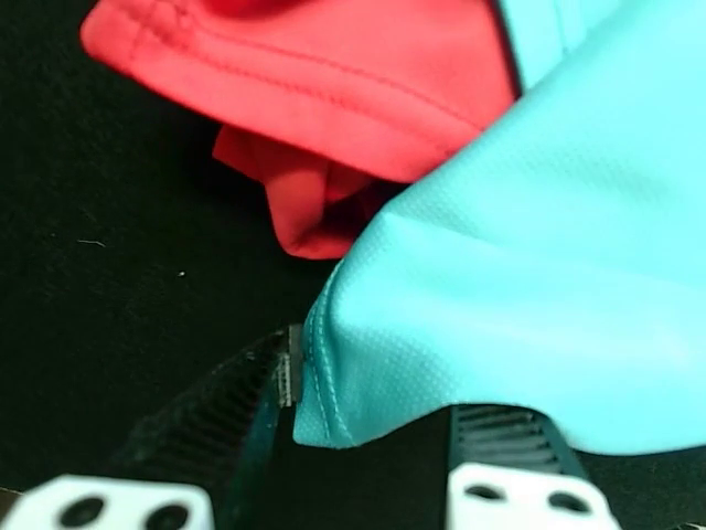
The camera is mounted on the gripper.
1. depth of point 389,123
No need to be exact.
4 inches
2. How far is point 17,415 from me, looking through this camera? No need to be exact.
9 inches
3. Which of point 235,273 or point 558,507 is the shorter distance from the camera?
point 558,507
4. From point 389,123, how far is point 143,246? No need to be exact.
5 inches
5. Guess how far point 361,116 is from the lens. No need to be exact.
4 inches
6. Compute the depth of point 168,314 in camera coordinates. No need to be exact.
8 inches
